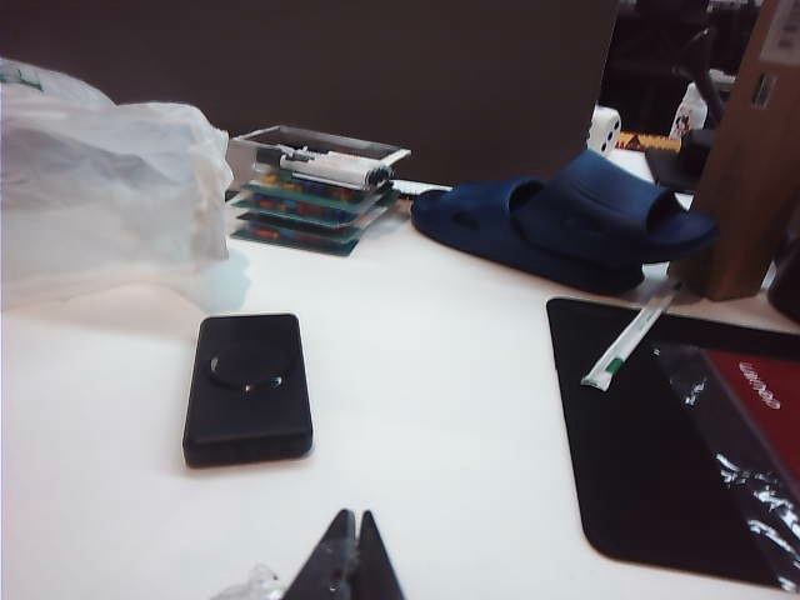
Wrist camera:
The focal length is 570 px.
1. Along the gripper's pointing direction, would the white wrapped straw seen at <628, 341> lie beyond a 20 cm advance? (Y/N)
Y
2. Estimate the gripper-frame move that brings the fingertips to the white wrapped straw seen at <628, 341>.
7 in right / 7 in down / 12 in forward.
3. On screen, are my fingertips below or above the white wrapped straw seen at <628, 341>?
Below.
